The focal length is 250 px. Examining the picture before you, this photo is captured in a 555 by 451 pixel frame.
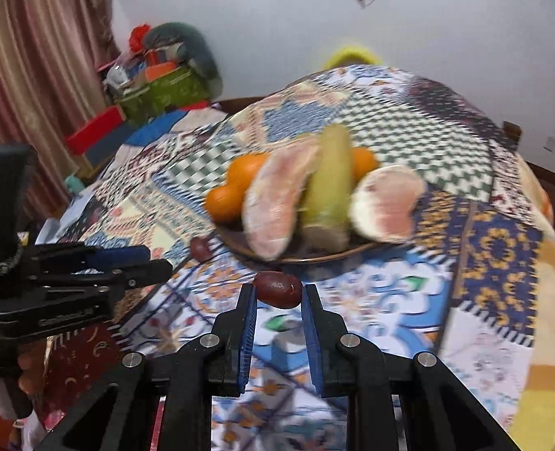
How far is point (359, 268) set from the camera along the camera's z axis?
187 mm

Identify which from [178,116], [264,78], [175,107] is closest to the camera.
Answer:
[178,116]

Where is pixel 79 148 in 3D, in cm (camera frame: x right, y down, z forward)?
(-83.4, -33.3, 79.7)

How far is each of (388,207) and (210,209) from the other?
0.495 feet

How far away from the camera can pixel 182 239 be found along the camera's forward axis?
0.816ft

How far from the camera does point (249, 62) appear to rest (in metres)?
1.334

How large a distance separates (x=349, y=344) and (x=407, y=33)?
54.67 inches

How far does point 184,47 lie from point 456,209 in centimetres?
167.6

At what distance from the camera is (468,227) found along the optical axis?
7.54 inches

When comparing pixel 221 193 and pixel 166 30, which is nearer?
pixel 221 193

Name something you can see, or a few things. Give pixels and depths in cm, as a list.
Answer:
- brown fruit plate [315, 255]: 17.7 cm
- dark red date [277, 289]: 11.5 cm

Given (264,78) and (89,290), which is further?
(264,78)

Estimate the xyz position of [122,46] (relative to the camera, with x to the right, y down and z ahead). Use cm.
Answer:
(-123.7, -144.7, 136.5)

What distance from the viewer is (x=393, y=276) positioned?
175 millimetres

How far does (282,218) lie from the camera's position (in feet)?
0.602

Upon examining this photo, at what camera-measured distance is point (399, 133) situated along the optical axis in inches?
13.15

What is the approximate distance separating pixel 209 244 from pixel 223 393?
0.185 metres

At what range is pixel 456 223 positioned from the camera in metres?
0.198
